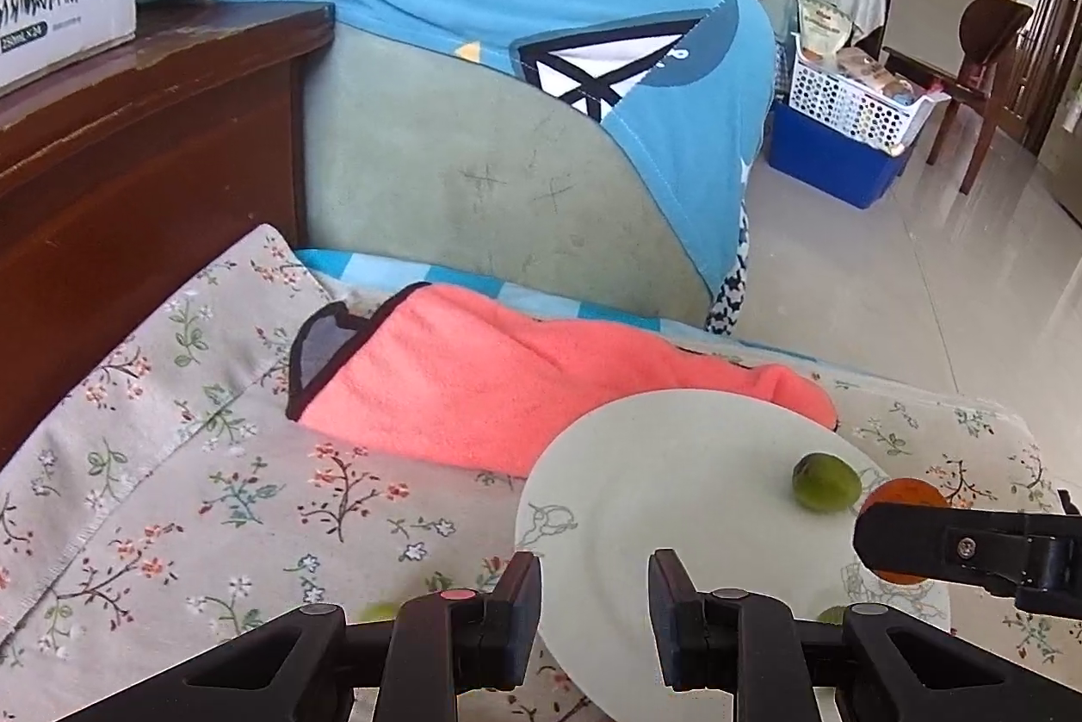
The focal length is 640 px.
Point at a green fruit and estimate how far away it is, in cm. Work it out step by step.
Position in the image: (825, 483)
Edges: (826, 454), (826, 513)
Size in pixels = 513 - 454 = 59 px
True size: about 2.9 cm
Distance from the camera = focal length * true size / size in pixels = 640 * 2.9 / 59 = 31.5 cm
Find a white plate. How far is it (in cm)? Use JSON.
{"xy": [687, 471], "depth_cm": 31.3}
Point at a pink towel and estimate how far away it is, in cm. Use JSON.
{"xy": [453, 378], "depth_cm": 31.0}
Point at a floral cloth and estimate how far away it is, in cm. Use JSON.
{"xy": [166, 514], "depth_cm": 24.5}
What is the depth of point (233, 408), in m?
0.304
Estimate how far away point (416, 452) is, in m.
0.293
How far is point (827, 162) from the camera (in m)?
1.606
